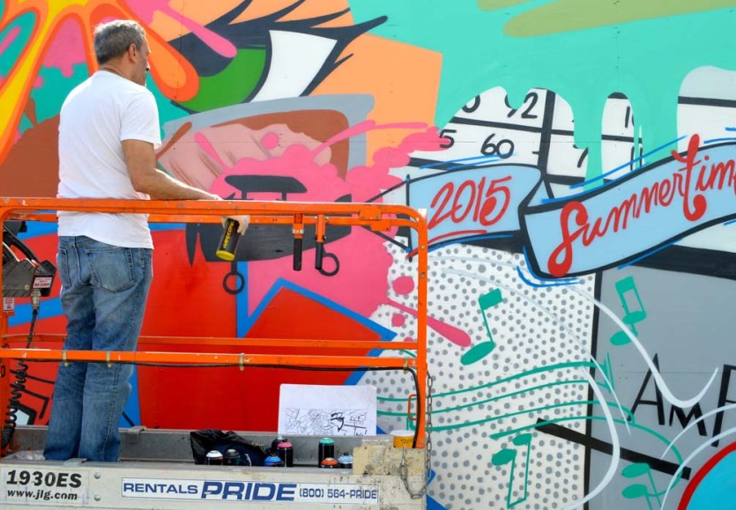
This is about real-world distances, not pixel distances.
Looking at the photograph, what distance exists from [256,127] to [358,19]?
82cm

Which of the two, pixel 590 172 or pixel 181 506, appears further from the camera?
pixel 590 172

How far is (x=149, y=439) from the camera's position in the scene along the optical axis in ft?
11.7

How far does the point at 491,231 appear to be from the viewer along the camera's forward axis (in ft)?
13.5

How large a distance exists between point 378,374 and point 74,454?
1614mm

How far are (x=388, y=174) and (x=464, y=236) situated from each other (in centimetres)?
55

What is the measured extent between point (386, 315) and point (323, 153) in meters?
0.97

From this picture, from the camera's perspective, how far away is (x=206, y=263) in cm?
421

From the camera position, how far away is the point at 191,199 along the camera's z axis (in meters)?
2.97

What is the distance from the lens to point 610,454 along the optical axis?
401 centimetres

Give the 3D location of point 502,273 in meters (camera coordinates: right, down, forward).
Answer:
(0.74, 0.10, 4.10)

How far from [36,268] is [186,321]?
113cm

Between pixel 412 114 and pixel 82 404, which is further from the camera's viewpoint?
pixel 412 114

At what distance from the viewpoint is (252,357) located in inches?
111

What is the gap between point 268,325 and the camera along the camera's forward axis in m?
4.16

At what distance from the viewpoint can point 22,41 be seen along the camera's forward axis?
438 centimetres

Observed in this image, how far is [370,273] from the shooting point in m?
4.15

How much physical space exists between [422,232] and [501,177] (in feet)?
4.57

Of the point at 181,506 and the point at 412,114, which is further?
the point at 412,114

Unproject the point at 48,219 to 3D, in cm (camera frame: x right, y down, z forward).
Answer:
(-145, -16, 343)

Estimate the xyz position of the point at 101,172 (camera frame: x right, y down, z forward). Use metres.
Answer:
(-1.09, -0.34, 3.10)
